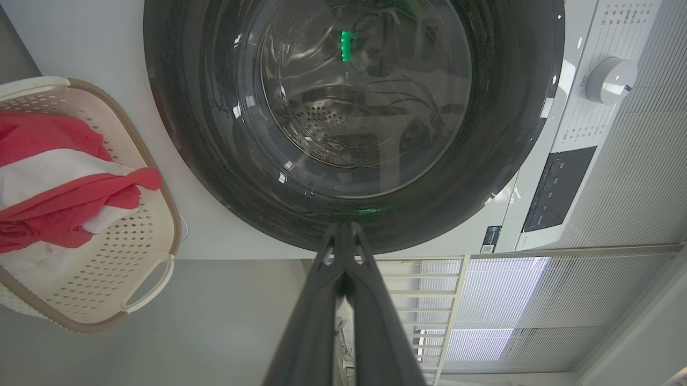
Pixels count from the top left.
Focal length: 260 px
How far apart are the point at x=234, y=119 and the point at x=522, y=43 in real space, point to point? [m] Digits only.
0.374
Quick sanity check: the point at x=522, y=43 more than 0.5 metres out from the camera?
no
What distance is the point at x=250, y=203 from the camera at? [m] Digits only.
0.423
